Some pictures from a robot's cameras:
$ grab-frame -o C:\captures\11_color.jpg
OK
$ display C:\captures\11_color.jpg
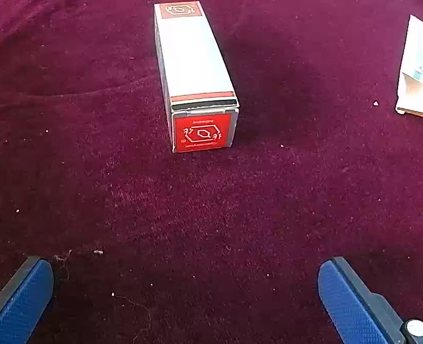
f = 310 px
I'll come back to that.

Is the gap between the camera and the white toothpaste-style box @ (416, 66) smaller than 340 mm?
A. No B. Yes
B. Yes

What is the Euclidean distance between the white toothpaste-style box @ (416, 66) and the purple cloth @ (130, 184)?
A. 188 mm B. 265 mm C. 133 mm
A. 188 mm

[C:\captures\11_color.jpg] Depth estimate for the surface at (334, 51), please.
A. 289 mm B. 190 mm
B. 190 mm

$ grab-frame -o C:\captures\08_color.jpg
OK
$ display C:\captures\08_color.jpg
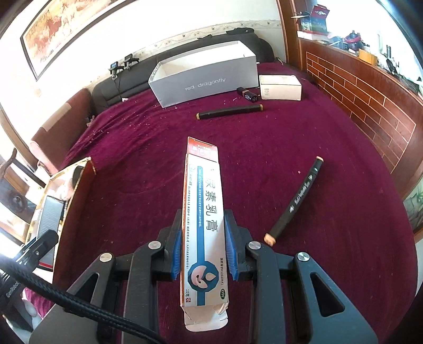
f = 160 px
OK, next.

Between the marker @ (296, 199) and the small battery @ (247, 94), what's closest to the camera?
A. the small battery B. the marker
B. the marker

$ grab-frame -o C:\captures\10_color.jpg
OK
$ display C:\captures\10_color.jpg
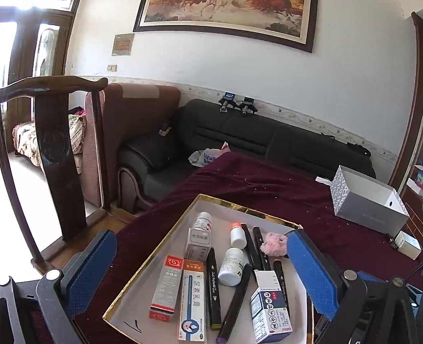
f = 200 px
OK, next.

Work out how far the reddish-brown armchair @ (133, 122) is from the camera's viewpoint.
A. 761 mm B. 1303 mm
B. 1303 mm

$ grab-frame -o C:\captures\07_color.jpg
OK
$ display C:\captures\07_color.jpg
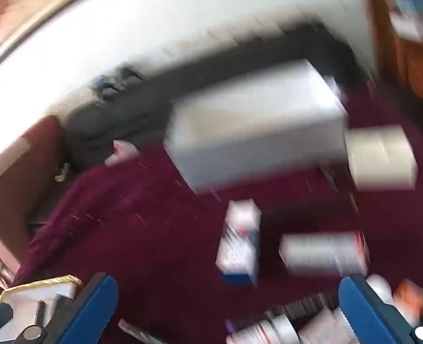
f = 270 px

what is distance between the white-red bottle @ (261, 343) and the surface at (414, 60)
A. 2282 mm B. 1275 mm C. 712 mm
B. 1275 mm

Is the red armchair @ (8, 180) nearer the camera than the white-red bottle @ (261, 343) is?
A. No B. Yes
A. No

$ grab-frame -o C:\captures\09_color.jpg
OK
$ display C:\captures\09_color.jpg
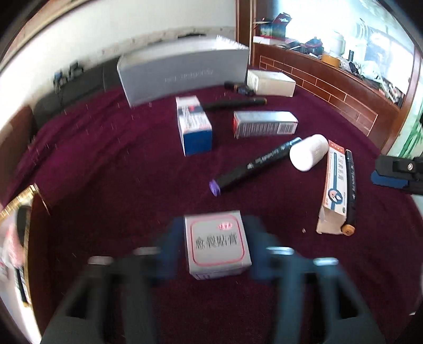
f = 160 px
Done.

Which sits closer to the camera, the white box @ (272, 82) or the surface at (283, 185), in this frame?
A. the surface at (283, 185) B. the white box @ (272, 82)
A. the surface at (283, 185)

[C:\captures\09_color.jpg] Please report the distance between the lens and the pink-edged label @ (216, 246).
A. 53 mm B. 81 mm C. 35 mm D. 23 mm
B. 81 mm

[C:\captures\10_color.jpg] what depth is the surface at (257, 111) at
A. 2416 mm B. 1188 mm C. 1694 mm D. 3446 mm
C. 1694 mm

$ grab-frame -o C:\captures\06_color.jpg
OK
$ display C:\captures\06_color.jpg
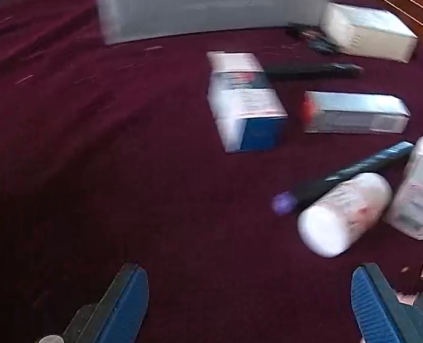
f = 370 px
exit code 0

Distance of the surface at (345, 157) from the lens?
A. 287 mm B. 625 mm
A. 287 mm

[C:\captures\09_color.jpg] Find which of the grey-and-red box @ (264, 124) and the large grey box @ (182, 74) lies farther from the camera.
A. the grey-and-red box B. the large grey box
B. the large grey box

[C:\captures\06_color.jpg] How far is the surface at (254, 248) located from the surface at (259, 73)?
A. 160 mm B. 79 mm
A. 160 mm

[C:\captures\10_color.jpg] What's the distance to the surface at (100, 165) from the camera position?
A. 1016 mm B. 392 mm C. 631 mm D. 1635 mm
C. 631 mm

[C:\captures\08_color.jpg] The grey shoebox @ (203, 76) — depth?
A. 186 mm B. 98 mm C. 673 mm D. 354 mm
D. 354 mm

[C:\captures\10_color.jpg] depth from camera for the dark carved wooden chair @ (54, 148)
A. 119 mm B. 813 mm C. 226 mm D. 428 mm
D. 428 mm

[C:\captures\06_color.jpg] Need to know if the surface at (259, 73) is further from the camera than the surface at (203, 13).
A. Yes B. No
B. No

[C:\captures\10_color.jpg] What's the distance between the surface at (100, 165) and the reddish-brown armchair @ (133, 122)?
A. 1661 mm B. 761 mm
B. 761 mm

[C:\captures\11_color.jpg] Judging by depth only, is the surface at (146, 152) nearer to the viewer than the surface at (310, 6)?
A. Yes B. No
A. Yes

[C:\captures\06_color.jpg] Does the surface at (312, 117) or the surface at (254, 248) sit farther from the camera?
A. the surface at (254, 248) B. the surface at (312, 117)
B. the surface at (312, 117)

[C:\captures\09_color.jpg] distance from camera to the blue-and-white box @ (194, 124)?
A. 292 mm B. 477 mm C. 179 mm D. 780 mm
C. 179 mm

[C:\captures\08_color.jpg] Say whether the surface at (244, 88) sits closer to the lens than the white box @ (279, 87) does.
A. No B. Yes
A. No

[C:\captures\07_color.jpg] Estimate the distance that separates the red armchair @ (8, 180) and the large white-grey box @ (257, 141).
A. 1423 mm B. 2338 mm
A. 1423 mm

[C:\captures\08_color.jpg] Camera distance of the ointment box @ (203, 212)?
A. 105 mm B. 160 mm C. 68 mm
A. 105 mm

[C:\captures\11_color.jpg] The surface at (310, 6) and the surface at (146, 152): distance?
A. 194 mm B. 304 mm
A. 194 mm

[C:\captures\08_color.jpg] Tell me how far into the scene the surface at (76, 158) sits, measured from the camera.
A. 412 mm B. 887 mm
A. 412 mm

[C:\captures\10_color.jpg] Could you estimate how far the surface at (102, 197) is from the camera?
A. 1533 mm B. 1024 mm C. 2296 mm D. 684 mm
D. 684 mm

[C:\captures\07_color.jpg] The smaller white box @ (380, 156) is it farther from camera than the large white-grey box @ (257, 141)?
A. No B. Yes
A. No

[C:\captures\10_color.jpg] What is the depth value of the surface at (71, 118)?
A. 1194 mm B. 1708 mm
A. 1194 mm

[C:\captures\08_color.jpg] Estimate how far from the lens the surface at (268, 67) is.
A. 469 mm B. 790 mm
A. 469 mm

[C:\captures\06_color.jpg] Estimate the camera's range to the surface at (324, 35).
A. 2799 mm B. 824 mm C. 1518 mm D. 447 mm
D. 447 mm

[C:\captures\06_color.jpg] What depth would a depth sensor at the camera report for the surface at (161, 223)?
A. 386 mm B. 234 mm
B. 234 mm

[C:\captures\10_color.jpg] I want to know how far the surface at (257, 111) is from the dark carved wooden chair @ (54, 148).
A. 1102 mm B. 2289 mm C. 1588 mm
C. 1588 mm

